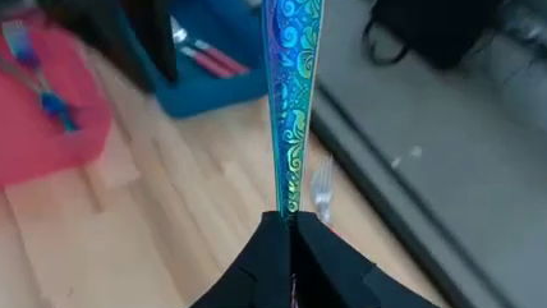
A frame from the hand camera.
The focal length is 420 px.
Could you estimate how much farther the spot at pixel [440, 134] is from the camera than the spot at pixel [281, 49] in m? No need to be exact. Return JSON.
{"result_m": 2.1}

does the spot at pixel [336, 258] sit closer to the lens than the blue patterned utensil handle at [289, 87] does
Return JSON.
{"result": true}

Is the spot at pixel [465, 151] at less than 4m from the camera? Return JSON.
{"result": true}

